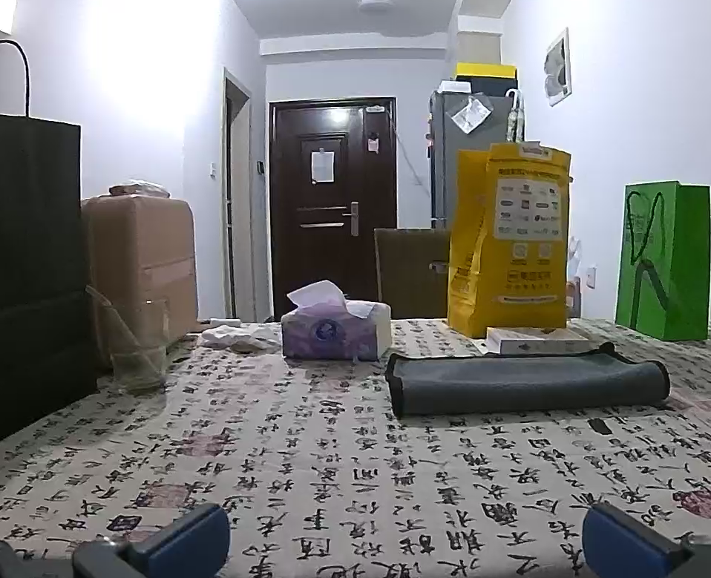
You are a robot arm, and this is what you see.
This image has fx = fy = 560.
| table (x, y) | column 337, row 472 |
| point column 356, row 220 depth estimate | 5.1 meters. |
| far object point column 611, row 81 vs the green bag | Point column 611, row 81. |
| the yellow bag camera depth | 0.8 meters. |
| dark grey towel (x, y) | column 528, row 383 |
